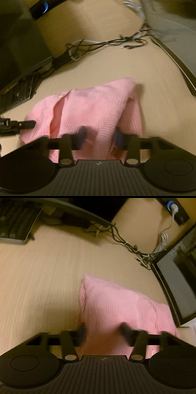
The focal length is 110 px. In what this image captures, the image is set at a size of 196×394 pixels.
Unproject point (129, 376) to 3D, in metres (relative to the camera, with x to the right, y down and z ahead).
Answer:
(0.015, 0.040, 0.045)

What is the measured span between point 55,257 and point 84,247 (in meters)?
0.115

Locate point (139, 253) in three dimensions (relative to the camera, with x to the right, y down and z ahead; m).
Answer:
(0.208, -0.215, 0.520)

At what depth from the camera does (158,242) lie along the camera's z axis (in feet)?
1.651

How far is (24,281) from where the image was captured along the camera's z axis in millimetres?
175

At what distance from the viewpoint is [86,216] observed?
0.738 ft

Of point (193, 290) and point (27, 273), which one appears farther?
point (193, 290)

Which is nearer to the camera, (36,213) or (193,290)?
(36,213)

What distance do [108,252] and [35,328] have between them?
337 mm

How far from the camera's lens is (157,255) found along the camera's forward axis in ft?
1.737

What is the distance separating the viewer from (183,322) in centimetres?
34.1

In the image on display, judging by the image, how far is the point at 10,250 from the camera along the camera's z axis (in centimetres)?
18.6

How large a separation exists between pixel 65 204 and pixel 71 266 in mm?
156

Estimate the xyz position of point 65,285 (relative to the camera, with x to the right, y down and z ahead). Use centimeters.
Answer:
(-6.3, -2.2, 22.0)

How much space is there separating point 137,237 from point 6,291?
1.838 feet

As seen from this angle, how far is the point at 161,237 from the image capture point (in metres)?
0.468

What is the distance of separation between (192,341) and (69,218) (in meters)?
0.795

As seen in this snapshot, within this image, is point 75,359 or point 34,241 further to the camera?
point 34,241

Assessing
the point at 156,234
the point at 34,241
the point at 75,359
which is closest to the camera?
the point at 75,359

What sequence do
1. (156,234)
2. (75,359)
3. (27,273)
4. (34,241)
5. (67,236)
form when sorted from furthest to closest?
(156,234) > (67,236) > (34,241) > (27,273) > (75,359)

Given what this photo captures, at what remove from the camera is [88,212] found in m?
0.216

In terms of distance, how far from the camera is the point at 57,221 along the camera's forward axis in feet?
1.102

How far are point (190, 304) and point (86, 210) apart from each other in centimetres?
45.4
